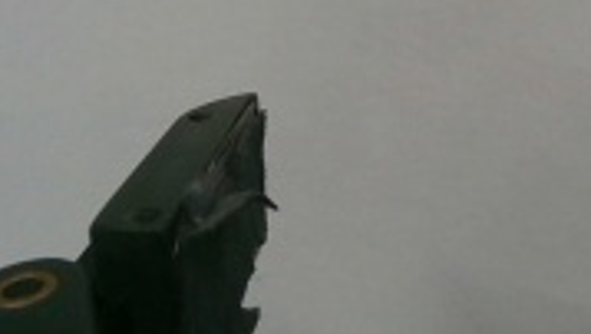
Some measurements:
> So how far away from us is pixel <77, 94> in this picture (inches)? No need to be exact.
7 in, roughly.
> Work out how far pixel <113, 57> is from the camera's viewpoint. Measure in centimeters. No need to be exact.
19 cm or so.
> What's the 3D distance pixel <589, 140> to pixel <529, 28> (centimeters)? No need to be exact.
Roughly 3 cm.
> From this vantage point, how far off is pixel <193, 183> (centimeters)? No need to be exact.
Its depth is about 8 cm.
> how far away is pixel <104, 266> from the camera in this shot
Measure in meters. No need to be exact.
Somewhere near 0.07 m.
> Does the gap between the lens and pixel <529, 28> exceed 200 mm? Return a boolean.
false
